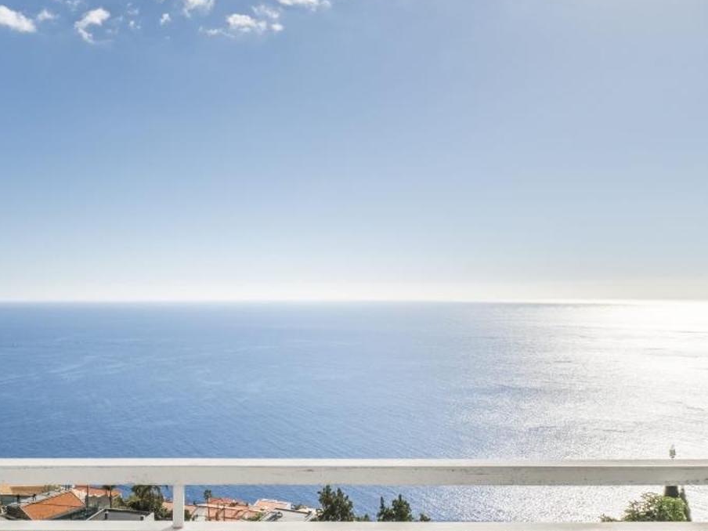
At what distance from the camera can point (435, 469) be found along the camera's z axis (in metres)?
1.73

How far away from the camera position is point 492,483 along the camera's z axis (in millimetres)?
1708

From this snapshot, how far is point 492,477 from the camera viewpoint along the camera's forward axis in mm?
1698

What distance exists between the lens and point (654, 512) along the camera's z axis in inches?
860

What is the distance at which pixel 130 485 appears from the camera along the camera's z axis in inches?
64.0

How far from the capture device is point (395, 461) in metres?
1.79

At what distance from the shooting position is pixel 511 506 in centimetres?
3734

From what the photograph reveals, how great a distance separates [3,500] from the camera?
59.7ft
